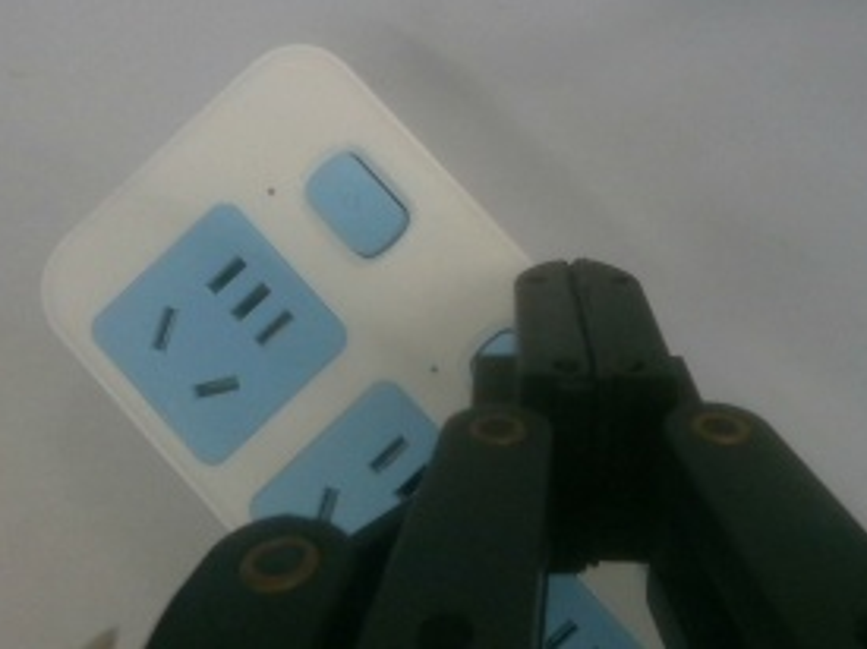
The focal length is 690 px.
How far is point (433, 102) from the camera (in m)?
0.150
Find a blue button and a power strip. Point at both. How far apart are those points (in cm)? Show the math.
Blue button: at (351, 196), depth ≈ 11.9 cm
Power strip: at (275, 288), depth ≈ 11.9 cm
Gap across the image ≈ 2.1 cm
Depth gap = 11.9 - 11.9 = 0.0 cm
Straight-line distance = sqrt(gap across the image^2 + depth gap^2) = sqrt(2.1^2 + 0.0^2) = 2.1 cm
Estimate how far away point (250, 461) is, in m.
0.118
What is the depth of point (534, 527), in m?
0.057
